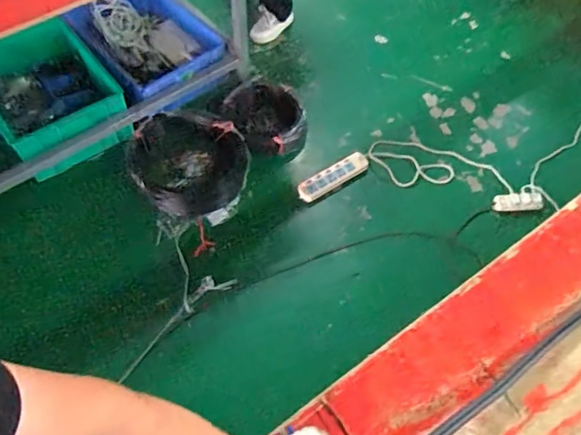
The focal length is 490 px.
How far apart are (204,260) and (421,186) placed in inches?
32.87

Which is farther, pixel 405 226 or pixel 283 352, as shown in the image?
pixel 405 226

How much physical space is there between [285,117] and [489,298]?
1219mm

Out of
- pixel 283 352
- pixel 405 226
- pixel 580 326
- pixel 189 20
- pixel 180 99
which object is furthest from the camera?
pixel 189 20

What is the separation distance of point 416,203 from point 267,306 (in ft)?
2.182

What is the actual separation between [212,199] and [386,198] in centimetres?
62.6

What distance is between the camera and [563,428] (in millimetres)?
727

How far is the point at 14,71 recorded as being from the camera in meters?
1.765

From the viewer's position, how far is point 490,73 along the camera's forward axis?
2160 millimetres

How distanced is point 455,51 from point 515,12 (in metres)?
0.484

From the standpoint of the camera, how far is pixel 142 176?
5.822 ft

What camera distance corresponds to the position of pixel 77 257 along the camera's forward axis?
63.16 inches

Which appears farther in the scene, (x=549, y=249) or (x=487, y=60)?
(x=487, y=60)

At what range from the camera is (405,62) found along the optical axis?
2.175 m

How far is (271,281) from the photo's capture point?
159.3cm

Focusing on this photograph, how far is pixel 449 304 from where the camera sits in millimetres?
821

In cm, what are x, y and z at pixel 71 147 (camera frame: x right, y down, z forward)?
(-76.7, -24.7, 172.9)

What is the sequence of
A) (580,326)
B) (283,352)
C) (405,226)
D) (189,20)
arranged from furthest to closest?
(189,20)
(405,226)
(283,352)
(580,326)

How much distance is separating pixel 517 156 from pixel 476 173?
0.179 meters

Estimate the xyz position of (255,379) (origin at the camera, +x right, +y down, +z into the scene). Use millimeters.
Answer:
(-105, 488, 1476)

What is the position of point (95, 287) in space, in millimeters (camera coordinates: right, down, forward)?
(-618, 221, 1565)

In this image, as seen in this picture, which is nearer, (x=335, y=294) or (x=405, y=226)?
(x=335, y=294)

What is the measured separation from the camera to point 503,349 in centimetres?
78.5
